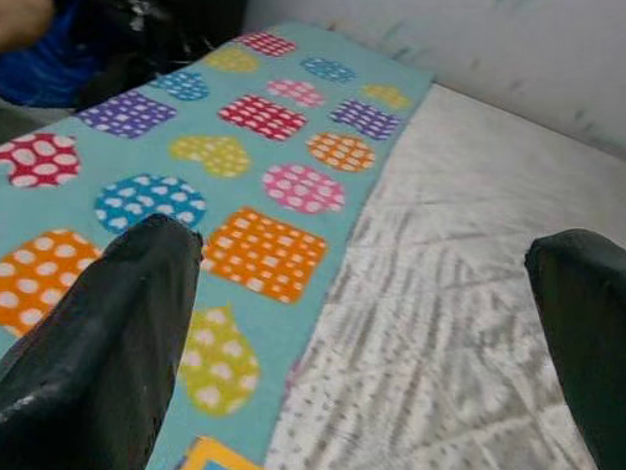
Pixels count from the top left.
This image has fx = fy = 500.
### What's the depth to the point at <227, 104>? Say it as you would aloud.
thirty-four inches

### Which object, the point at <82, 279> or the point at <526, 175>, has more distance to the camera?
the point at <526, 175>

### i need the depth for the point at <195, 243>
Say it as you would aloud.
four inches

